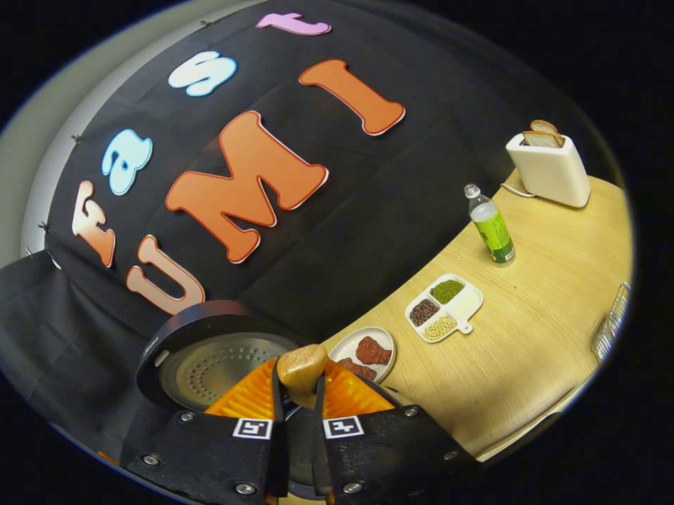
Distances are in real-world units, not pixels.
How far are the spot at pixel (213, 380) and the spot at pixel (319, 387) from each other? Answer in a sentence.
The actual distance between the spot at pixel (213, 380) and the spot at pixel (319, 387) is close to 19.7 centimetres.
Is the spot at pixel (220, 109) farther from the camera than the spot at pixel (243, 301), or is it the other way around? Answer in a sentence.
Of the spot at pixel (220, 109) and the spot at pixel (243, 301), the more remote from the camera is the spot at pixel (243, 301).
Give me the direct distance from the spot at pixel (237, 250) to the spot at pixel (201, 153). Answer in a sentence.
The estimated distance from the spot at pixel (201, 153) to the spot at pixel (237, 250) is 32.3 centimetres.
